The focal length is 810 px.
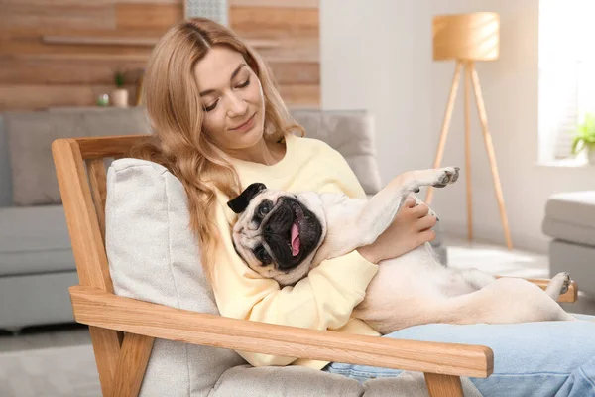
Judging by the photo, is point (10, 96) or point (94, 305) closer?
point (94, 305)

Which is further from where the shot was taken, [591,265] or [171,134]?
[591,265]

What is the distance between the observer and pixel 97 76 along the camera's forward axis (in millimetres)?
6547

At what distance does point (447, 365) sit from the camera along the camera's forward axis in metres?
1.30

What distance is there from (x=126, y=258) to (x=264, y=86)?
63 cm

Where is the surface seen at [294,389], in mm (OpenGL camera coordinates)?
(-7, -363, -1546)

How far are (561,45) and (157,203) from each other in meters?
4.66

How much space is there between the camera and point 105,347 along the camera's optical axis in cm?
169

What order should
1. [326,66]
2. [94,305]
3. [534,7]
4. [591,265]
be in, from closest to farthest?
1. [94,305]
2. [591,265]
3. [534,7]
4. [326,66]

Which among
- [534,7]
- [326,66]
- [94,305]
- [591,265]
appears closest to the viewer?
[94,305]

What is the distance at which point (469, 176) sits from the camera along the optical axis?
629 centimetres

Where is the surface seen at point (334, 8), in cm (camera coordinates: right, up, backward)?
(32, 165, -706)

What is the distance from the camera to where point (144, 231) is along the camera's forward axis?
165 cm

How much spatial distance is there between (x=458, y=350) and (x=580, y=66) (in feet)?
15.8

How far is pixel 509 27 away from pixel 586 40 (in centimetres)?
64

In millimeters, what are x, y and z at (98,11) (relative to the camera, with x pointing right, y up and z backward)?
(-1599, 1503, -6543)

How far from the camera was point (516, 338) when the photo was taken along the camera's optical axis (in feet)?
4.98

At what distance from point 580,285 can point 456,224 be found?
2597 mm

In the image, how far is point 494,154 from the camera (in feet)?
20.3

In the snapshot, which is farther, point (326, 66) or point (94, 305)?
point (326, 66)

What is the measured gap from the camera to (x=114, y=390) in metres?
1.65

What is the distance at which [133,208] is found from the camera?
1.66m

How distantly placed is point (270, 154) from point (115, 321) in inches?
25.9
